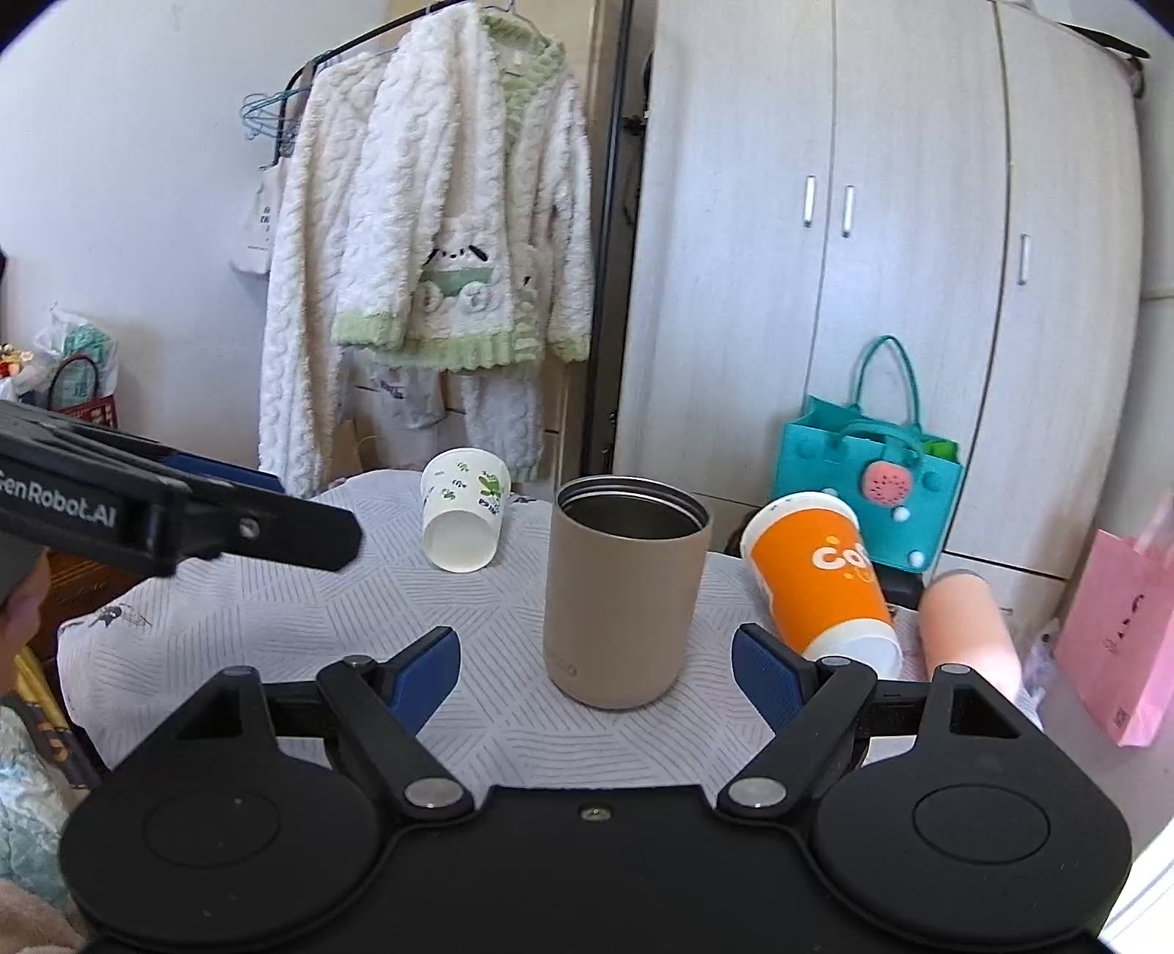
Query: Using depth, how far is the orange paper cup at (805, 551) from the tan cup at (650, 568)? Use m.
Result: Approximately 0.138 m.
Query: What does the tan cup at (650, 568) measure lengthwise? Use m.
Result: 0.117 m.
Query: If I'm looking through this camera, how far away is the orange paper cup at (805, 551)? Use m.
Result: It's 0.314 m away.
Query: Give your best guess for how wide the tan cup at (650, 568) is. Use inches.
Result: The tan cup at (650, 568): about 2.7 in.
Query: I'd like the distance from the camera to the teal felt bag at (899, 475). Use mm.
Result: Its depth is about 713 mm.
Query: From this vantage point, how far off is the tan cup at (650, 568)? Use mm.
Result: Depth: 226 mm.
